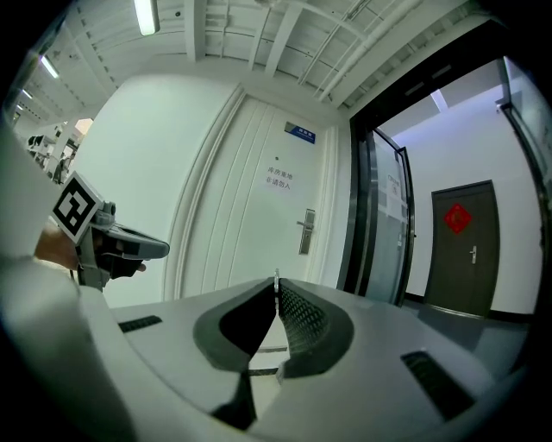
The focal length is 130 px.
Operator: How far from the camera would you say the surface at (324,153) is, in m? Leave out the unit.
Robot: 1.057
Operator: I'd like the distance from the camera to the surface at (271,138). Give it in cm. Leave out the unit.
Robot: 92.3
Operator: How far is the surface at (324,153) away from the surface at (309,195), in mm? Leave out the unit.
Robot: 452
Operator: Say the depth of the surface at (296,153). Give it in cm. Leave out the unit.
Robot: 97.4
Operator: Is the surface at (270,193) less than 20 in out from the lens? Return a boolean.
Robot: false
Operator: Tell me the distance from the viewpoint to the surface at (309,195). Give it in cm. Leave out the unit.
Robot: 97.4
